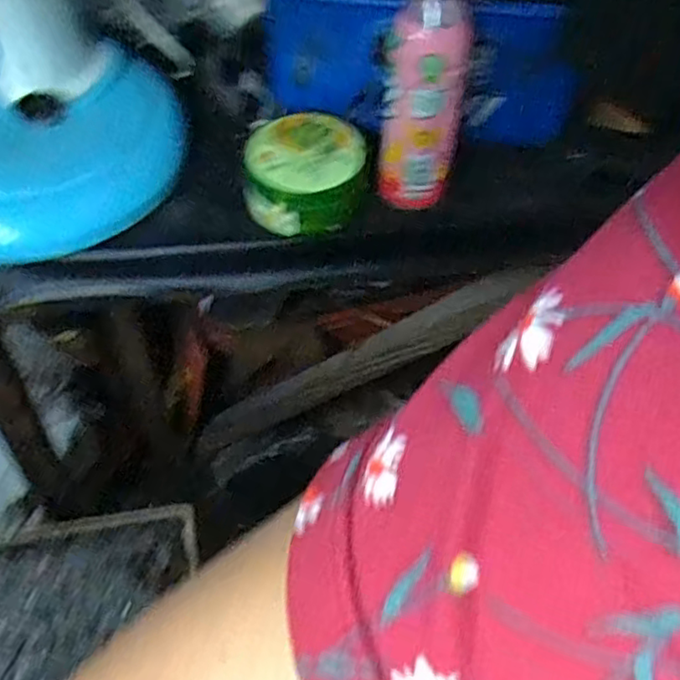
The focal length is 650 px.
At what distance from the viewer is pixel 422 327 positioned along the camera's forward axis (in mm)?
839

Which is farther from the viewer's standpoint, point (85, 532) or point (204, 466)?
point (204, 466)

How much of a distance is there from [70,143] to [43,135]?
0.024 m

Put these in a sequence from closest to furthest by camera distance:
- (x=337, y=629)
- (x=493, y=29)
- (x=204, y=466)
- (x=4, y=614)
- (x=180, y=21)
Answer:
(x=337, y=629)
(x=4, y=614)
(x=493, y=29)
(x=180, y=21)
(x=204, y=466)

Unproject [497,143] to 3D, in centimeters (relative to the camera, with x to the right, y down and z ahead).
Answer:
(15.1, -18.8, 62.2)

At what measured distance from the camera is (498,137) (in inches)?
24.47

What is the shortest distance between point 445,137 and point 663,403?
465 mm

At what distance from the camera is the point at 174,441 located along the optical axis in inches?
41.51

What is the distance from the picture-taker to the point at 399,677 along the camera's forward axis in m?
0.117

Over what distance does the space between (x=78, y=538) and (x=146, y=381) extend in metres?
0.727

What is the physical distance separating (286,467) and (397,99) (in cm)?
74.7

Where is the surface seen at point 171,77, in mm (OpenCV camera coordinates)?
(-179, -279, 682)

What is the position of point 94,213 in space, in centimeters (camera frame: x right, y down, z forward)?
(-21.3, -10.9, 55.5)

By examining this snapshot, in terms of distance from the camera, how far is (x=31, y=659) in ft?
0.891

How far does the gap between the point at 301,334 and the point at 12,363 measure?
1.313 feet

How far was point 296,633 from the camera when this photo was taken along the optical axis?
0.127 meters

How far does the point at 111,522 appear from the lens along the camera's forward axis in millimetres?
308

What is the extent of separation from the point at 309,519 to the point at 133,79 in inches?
23.60

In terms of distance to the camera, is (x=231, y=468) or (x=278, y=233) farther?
(x=231, y=468)

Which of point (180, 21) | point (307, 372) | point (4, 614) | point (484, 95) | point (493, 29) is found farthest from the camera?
point (307, 372)

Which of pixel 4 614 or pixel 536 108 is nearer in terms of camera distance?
pixel 4 614

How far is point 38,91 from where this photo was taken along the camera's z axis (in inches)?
22.59

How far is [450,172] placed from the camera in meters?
0.560
